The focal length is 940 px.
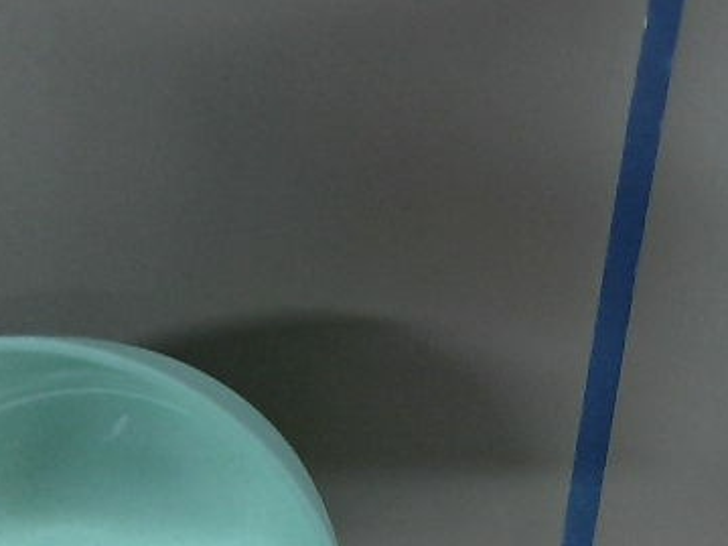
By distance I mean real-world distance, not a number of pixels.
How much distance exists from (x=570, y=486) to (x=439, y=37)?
13.5 cm

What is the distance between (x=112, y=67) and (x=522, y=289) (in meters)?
0.13

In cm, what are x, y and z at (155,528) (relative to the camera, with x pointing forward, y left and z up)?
(28.0, 6.2, -7.6)

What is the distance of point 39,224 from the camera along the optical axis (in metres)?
0.28

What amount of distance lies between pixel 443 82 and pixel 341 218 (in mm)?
47

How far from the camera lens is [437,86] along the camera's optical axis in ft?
0.87

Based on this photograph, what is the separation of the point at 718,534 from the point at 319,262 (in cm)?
14.6

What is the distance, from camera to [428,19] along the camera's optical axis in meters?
0.26

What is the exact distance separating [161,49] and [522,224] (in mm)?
110

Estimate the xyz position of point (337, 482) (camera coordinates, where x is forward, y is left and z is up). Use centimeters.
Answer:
(28.2, 0.8, -6.3)

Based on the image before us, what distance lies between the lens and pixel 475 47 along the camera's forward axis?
26.2 centimetres

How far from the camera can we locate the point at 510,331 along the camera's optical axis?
10.70 inches

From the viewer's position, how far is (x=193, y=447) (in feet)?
0.91

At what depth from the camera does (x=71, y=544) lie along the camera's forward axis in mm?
282

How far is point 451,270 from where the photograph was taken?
271mm

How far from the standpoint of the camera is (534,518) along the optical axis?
27.8 centimetres

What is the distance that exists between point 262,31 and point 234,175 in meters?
0.04

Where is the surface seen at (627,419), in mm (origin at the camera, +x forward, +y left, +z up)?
(272, -78, -43)
